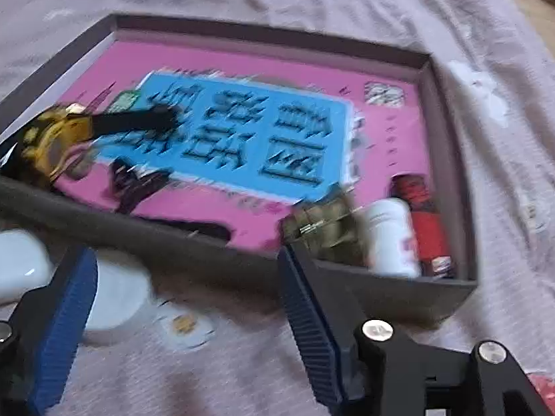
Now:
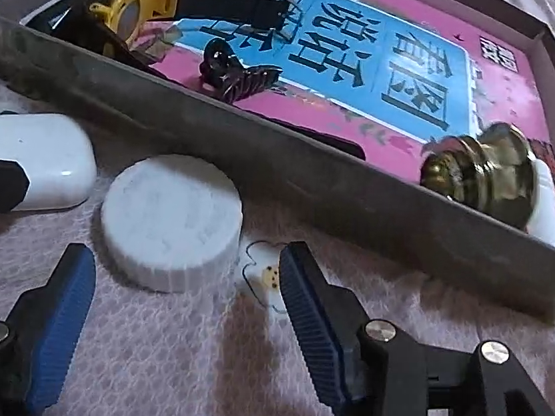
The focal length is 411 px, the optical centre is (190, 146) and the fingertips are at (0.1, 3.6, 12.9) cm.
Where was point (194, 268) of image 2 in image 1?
[118, 326]
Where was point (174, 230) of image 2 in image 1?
[102, 301]
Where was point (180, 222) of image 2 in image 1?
[106, 295]
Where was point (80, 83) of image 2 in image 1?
[27, 207]
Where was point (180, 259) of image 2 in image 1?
[107, 321]
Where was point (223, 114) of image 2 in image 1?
[122, 224]
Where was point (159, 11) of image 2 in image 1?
[78, 137]
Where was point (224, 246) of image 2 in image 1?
[136, 309]
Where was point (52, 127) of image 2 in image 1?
[14, 240]
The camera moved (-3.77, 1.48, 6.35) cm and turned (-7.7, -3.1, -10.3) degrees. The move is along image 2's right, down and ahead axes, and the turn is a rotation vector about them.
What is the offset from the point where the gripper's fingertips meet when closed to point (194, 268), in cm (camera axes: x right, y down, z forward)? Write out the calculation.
Match in image 1: (118, 326)
Lens distortion: too large to triangulate
Depth by eye ≈ 12.7 cm
Right of the camera = (x - centre x) × depth / focal length = (194 - 190) × 12.7 / 411 = 0.1 cm
Down from the camera = (y - centre y) × depth / focal length = (268 - 146) × 12.7 / 411 = 3.8 cm
From the fingertips = (right, down, depth) - fingertips = (0.1, 3.8, 12.7) - (0.1, 3.6, 12.9) = (0.0, 0.2, -0.2) cm
Between the fingers? yes
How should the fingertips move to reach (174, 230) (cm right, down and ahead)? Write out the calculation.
Match in image 1: (102, 301)
Lens distortion: too large to triangulate
Depth by eye ≈ 13.6 cm
Right of the camera = (x - centre x) × depth / focal length = (174 - 190) × 13.6 / 411 = -0.5 cm
Down from the camera = (y - centre y) × depth / focal length = (230 - 146) × 13.6 / 411 = 2.8 cm
From the fingertips = (right, down, depth) - fingertips = (-0.5, 2.8, 13.6) - (0.1, 3.6, 12.9) = (-0.6, -0.8, 0.7) cm
Between the fingers? maybe
